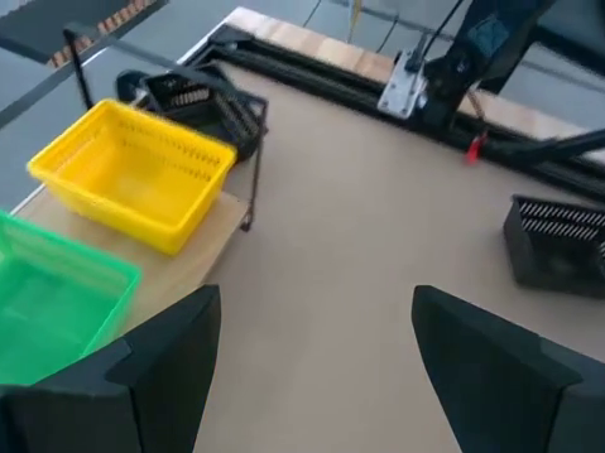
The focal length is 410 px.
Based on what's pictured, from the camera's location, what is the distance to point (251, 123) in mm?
539

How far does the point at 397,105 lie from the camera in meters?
0.63

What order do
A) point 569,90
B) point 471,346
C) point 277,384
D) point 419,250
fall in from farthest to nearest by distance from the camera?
point 569,90, point 419,250, point 277,384, point 471,346

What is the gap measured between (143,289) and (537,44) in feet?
2.95

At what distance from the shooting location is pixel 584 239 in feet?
1.81

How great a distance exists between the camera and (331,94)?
24.93 inches

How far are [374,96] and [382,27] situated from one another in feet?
6.48

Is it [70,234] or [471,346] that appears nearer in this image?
[471,346]

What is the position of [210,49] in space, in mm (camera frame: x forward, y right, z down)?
(653, -149, -285)

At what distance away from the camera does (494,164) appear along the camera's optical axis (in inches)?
24.10

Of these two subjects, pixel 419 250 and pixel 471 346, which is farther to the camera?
pixel 419 250

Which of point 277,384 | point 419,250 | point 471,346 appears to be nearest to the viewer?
point 471,346

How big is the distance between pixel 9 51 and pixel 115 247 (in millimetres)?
2000

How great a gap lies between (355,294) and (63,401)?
16.47 inches

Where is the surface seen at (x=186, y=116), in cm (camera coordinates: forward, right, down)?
(56.4, -16.3, -15.3)

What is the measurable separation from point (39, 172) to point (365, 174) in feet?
1.25

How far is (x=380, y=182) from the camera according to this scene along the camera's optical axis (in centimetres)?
55.4

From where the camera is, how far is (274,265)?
1.482 ft

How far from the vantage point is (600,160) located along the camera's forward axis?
0.64m

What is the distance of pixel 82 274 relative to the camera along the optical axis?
0.34 m

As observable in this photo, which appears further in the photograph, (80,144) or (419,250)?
(419,250)

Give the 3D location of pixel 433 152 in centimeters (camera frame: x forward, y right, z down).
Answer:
(60.8, 19.1, -10.9)

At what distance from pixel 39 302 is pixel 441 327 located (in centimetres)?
35.6
